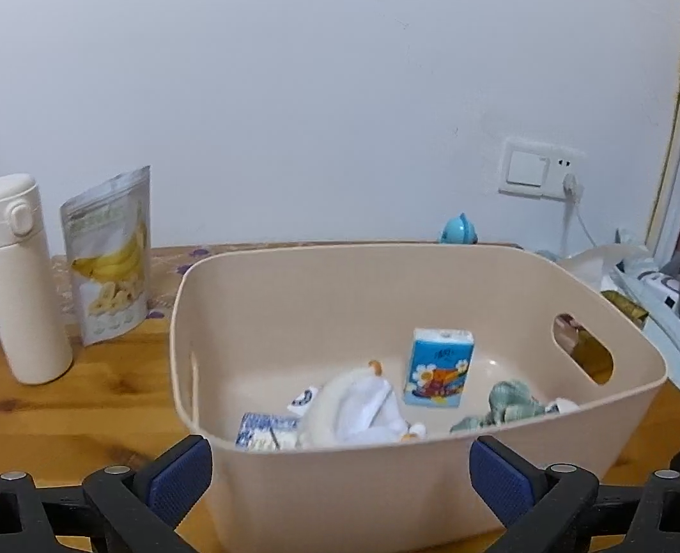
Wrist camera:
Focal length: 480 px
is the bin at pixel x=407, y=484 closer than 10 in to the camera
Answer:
yes
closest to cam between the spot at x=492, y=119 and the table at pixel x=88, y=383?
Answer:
The table at pixel x=88, y=383, it seems.
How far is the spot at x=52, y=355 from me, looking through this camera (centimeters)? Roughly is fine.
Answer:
About 37 cm from the camera.
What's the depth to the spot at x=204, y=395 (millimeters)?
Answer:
Roughly 312 mm from the viewpoint.
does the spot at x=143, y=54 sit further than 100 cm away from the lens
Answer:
no
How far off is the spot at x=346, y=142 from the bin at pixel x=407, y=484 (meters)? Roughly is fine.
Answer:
Roughly 0.53 m in a straight line.
